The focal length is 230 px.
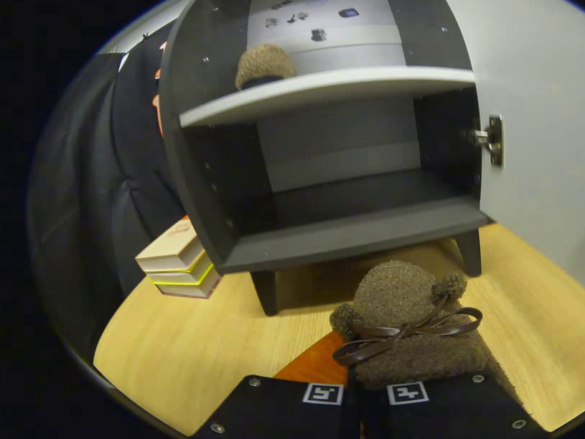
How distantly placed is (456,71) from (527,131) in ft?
0.341

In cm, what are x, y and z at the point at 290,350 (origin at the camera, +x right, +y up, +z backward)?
(-1.5, -18.3, -25.2)

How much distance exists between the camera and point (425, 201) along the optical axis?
0.887 feet

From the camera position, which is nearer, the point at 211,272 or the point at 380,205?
the point at 380,205

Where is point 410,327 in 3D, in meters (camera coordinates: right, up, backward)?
(0.057, -0.064, -0.097)

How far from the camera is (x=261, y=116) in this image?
34.1 centimetres

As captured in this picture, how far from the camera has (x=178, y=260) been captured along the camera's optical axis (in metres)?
0.374

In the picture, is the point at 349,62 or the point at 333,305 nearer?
the point at 333,305

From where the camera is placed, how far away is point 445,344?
77mm

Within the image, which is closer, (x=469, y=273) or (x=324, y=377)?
(x=324, y=377)

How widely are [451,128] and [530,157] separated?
17.6 cm

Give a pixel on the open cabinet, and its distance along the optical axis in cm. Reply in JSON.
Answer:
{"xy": [328, 172], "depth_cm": 46.5}

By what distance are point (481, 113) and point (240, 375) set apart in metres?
0.445

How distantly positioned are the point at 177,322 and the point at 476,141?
54.4cm

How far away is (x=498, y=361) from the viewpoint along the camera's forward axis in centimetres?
12.6

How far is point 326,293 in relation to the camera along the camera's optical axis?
0.329 m

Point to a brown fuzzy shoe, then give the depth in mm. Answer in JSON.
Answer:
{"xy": [410, 323], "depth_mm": 101}

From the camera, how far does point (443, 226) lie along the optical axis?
8.12 inches

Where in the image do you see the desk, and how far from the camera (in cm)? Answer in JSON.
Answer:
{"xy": [184, 338], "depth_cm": 32.0}

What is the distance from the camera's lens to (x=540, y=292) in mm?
164
